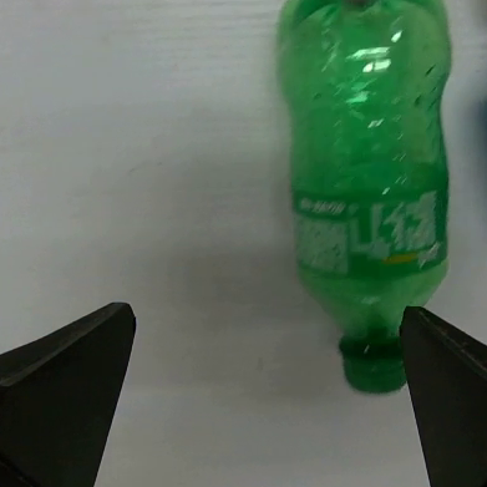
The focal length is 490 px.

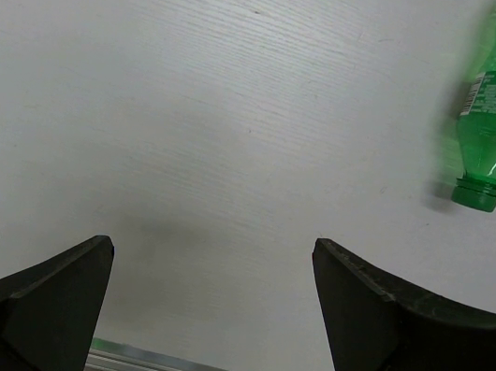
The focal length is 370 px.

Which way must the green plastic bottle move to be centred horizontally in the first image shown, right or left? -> Left.
